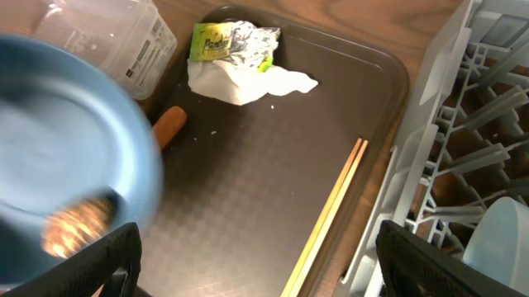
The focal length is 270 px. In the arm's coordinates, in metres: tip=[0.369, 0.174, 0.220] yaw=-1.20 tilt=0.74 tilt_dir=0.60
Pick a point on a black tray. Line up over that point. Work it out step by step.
Black tray: at (252, 172)
Going straight down, the gripper lands at: (301, 233)
Offset right in the picture ≈ -0.059 m
Offset up in the picture ≈ 0.071 m
Picture right, in the arm's axes = (cos(yaw), sin(yaw)) = (cos(-1.20), sin(-1.20)) = (0.362, -0.932)
Picture up, in the arm's axes = (-sin(yaw), cos(yaw)) = (0.932, 0.362)
Move = offset right × picture right + offset up × picture up = -0.059 × (0.362, -0.932) + 0.071 × (0.932, 0.362) = (0.045, 0.081) m
New position = tip + move = (0.369, 0.174) + (0.045, 0.081) = (0.414, 0.255) m
Distance to move = √(0.045² + 0.081²) = 0.093 m
Lined up before the move (within 0.02 m)? 0.093 ≥ 0.02, so no
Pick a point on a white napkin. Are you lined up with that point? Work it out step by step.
White napkin: at (237, 87)
Going straight down, the gripper lands at: (301, 233)
Offset right in the picture ≈ -0.076 m
Offset up in the picture ≈ 0.182 m
Picture right, in the arm's axes = (cos(yaw), sin(yaw)) = (cos(-1.20), sin(-1.20)) = (0.362, -0.932)
Picture up, in the arm's axes = (-sin(yaw), cos(yaw)) = (0.932, 0.362)
Move = offset right × picture right + offset up × picture up = -0.076 × (0.362, -0.932) + 0.182 × (0.932, 0.362) = (0.142, 0.137) m
New position = tip + move = (0.369, 0.174) + (0.142, 0.137) = (0.511, 0.311) m
Distance to move = √(0.142² + 0.137²) = 0.197 m
Lined up (within 0.02 m)? 0.197 ≥ 0.02, so no
